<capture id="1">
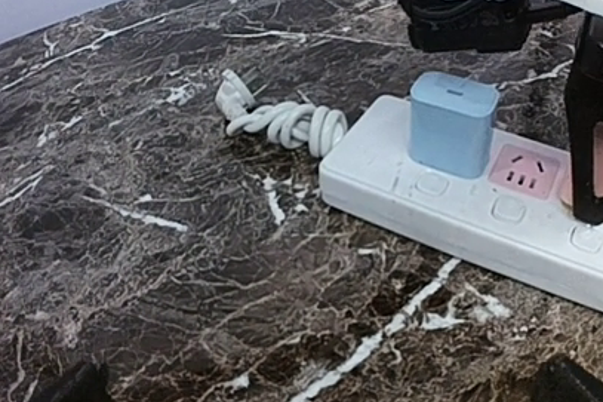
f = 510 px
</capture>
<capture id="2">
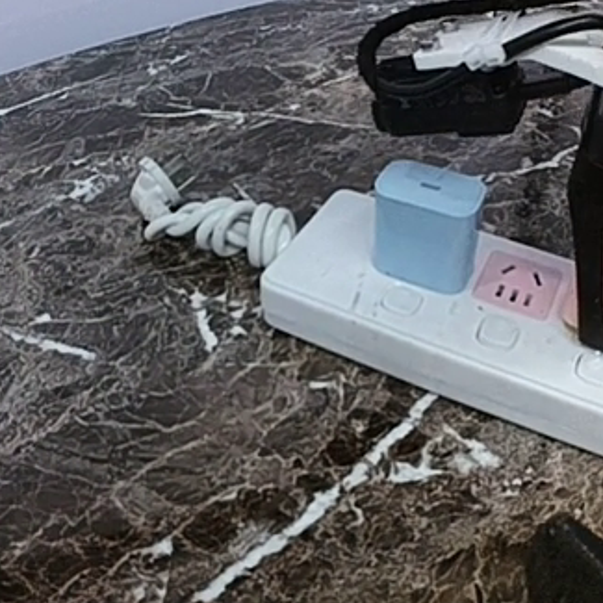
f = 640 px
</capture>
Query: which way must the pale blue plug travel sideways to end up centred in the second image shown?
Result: left
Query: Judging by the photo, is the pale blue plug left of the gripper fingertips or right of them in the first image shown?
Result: right
